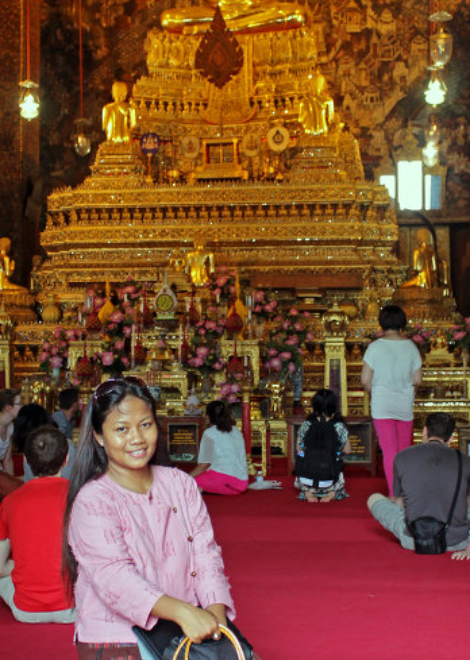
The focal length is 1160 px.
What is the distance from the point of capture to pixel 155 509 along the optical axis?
9.14 ft

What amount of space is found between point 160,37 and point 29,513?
13.8 metres

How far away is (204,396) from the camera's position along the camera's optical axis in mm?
9717

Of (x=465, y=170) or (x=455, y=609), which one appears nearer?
(x=455, y=609)

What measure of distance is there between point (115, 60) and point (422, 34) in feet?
15.7

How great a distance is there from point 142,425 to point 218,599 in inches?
17.6

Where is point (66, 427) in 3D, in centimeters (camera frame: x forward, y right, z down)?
(743, -108, 63)

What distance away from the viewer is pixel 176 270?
1325cm

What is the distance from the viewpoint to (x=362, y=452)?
923 cm

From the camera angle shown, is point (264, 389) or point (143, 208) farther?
point (143, 208)

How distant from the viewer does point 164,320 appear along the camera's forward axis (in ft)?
35.2

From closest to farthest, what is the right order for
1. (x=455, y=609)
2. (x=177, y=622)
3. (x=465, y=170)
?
(x=177, y=622) < (x=455, y=609) < (x=465, y=170)

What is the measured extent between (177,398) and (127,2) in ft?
34.6

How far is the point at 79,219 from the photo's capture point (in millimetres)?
14781

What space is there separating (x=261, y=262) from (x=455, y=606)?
977 centimetres

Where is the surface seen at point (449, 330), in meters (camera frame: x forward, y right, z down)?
(11.94, 2.20, 0.00)

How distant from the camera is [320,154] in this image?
15.0 meters

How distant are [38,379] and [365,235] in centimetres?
506

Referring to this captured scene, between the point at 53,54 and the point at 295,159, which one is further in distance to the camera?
the point at 53,54

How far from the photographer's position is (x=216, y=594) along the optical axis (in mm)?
2721

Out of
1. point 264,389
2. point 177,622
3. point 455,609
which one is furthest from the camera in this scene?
point 264,389

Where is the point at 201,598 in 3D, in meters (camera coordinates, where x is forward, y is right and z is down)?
(2.74, -0.08, 0.64)

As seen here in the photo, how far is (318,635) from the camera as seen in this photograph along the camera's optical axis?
12.8ft
